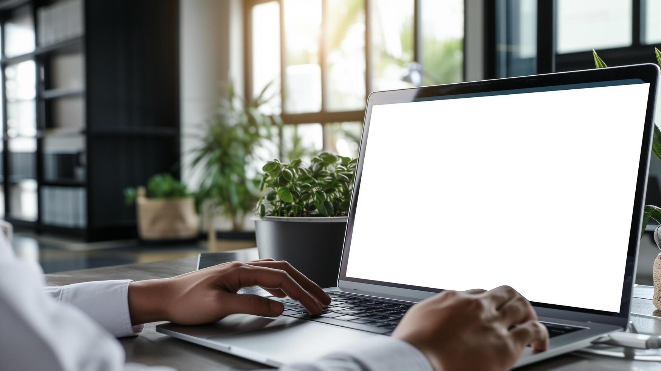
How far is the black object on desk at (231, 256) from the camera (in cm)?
103.2
